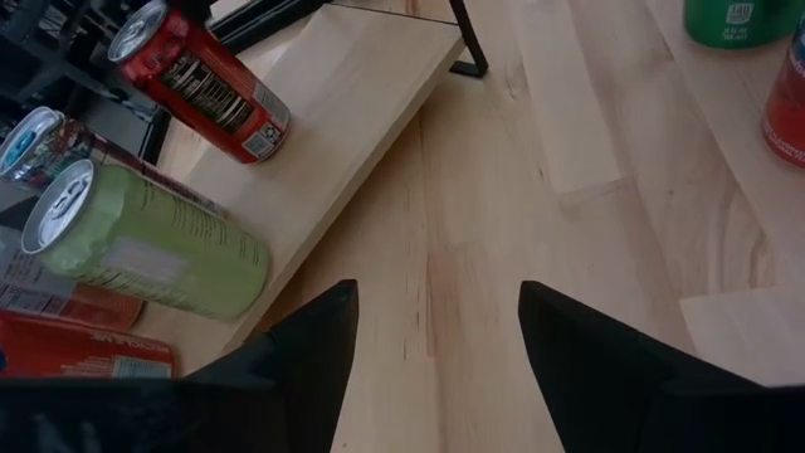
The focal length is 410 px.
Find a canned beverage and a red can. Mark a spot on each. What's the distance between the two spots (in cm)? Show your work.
Canned beverage: pixel (116, 234), depth ≈ 19.9 cm
Red can: pixel (784, 121), depth ≈ 19.5 cm
Difference in the image plane ≈ 33.1 cm
Depth difference = 19.9 − 19.5 = 0.4 cm
Total distance = √(difference in the image plane² + depth difference²) = √(33.1² + 0.4²) = 33.1 cm
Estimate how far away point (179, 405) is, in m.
0.035
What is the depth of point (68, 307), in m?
0.295
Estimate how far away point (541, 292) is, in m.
0.097
